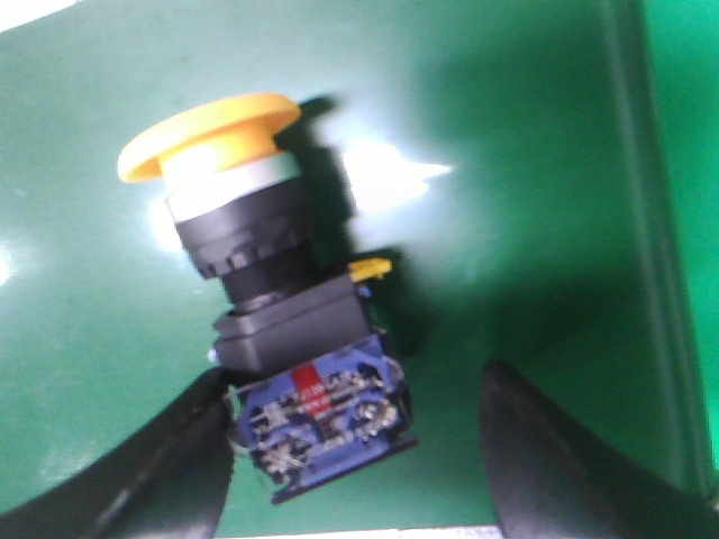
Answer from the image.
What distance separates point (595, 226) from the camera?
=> Approx. 13 centimeters
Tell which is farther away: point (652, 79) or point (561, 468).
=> Point (652, 79)
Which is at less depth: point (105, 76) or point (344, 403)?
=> Point (344, 403)
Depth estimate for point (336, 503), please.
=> Approx. 15 centimeters
